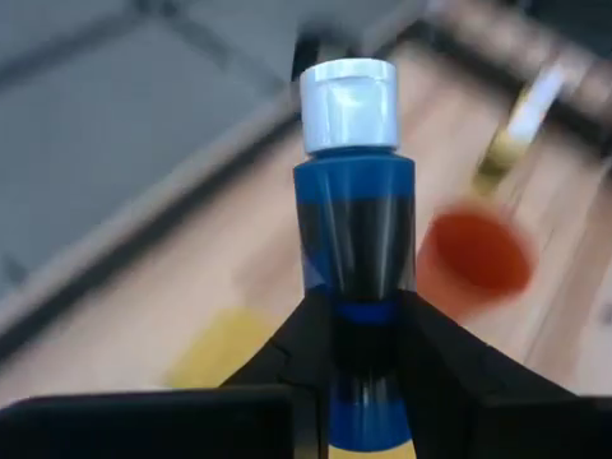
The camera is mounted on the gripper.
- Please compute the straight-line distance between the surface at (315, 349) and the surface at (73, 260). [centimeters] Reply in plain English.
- It's about 34 centimetres.
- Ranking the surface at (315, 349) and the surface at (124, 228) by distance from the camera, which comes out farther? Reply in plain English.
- Looks like the surface at (124, 228).
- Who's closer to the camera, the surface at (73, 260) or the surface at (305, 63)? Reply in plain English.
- The surface at (73, 260) is closer.
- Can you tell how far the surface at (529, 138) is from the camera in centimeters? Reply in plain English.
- That's 37 centimetres.
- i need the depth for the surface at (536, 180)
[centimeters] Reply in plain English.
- The depth is 46 centimetres.
